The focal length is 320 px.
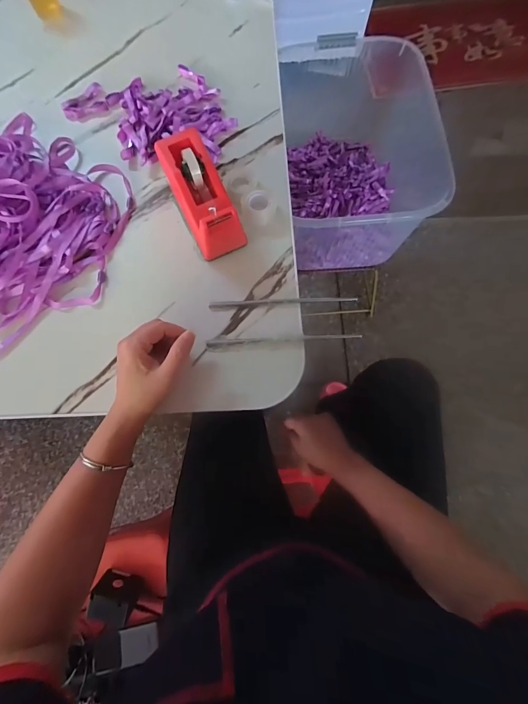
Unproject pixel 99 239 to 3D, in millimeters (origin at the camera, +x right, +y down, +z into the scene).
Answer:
(-222, -152, 410)

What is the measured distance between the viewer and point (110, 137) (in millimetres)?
459

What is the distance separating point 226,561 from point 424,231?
52.35 inches

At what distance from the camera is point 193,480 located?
1.750ft

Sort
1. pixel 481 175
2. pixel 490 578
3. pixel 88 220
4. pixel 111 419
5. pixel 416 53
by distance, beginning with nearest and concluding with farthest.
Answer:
pixel 111 419, pixel 490 578, pixel 88 220, pixel 416 53, pixel 481 175

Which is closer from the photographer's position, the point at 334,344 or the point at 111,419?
the point at 111,419

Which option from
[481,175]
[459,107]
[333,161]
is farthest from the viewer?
[459,107]

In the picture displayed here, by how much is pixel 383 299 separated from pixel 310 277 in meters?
0.30

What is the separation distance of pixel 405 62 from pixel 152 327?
0.86 m

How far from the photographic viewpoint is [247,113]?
47.6 cm

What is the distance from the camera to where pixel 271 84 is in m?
0.50

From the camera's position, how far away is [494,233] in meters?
1.20

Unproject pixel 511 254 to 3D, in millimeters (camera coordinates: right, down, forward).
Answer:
(822, -333, 1130)

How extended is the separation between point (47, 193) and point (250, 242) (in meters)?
0.30

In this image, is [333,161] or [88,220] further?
[333,161]

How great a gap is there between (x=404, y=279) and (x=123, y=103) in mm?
1093

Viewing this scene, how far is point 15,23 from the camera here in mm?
529

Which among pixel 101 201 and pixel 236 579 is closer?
pixel 236 579

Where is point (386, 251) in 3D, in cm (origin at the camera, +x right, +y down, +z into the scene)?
(29.3, -24.9, 79.9)

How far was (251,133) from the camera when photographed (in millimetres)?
467

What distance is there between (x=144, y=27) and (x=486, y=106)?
1561mm

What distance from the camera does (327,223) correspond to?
1.990 feet

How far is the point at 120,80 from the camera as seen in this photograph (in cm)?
48.5
